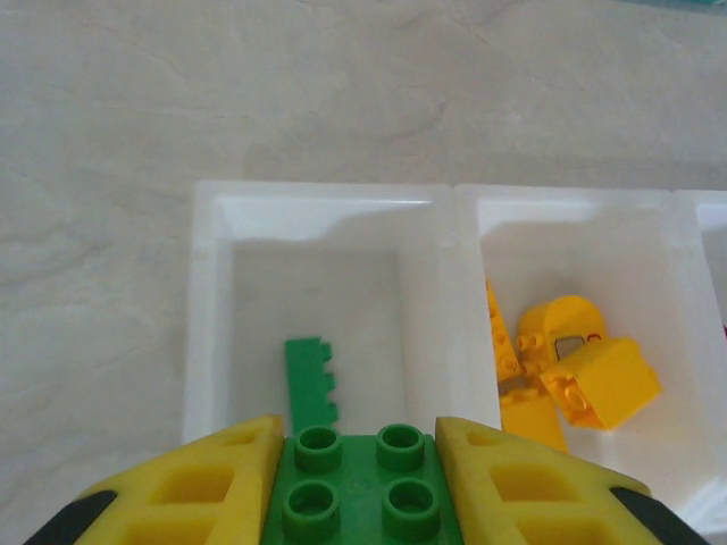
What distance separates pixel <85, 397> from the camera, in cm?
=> 24.2 cm
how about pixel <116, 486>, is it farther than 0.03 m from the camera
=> yes
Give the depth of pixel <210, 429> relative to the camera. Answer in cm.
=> 17.8 cm
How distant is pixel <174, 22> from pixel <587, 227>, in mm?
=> 300 mm
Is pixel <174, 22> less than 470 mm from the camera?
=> yes
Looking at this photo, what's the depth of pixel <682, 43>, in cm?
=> 36.8 cm
